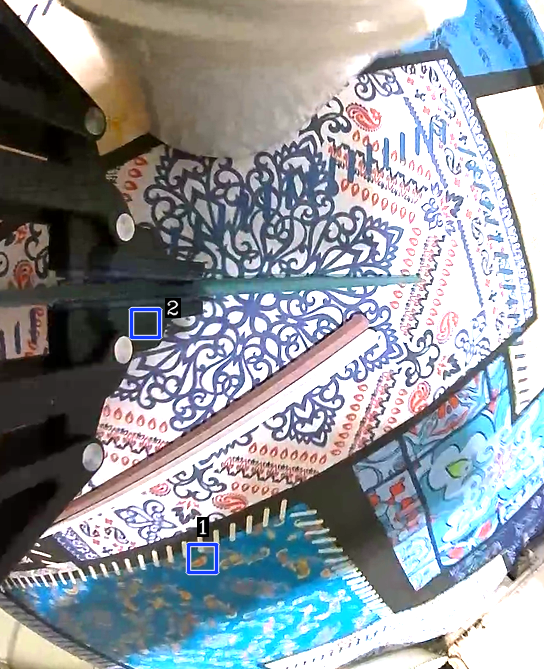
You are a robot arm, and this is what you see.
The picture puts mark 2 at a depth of 8.8 cm.
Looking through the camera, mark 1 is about 16.6 cm away.
